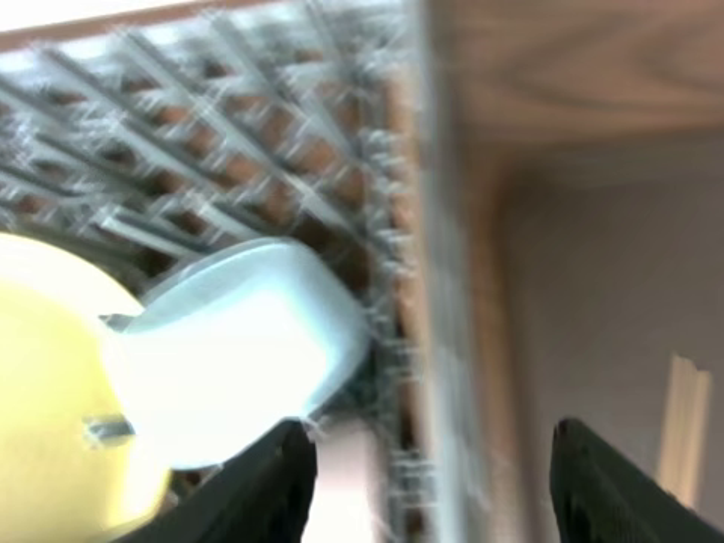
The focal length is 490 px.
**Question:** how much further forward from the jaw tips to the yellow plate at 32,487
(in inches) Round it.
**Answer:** 4 in

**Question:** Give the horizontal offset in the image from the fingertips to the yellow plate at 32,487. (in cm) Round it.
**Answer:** 19 cm left

